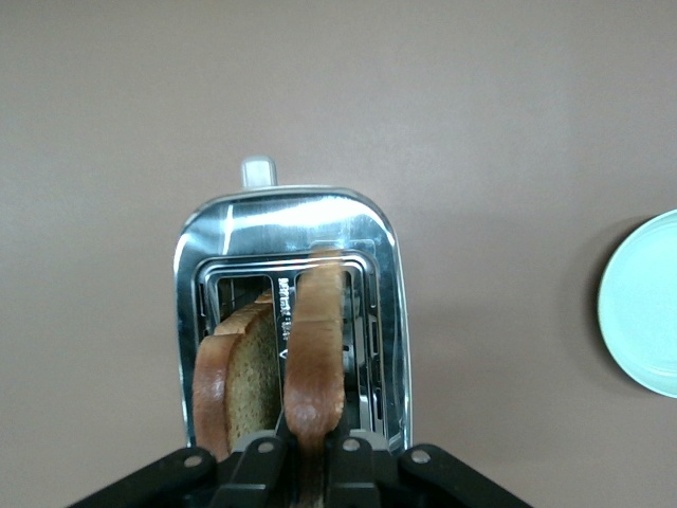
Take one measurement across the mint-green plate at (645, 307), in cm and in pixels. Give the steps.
True size ≈ 16.0 cm
Opposite edges: (636, 228), (636, 382)
Size in the image = 382 - 228 = 154 px
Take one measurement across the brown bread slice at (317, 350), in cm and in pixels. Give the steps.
True size ≈ 1.9 cm
Opposite edges: (288, 350), (342, 350)
Size in the image = 342 - 288 = 54 px
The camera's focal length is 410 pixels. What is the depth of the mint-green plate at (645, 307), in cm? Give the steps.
Distance from the camera = focal length * true size / size in the image = 410 * 16.0 / 154 = 42.6 cm
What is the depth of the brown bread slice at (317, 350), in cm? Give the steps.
Distance from the camera = focal length * true size / size in the image = 410 * 1.9 / 54 = 14.4 cm
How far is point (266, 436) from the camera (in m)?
0.122
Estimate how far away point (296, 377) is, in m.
0.133
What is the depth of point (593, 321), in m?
0.437
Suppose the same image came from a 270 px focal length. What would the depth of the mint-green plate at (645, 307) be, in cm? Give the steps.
Distance from the camera = focal length * true size / size in the image = 270 * 16.0 / 154 = 28.1 cm
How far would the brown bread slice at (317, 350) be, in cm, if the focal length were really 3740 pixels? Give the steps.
Distance from the camera = focal length * true size / size in the image = 3740 * 1.9 / 54 = 131.6 cm
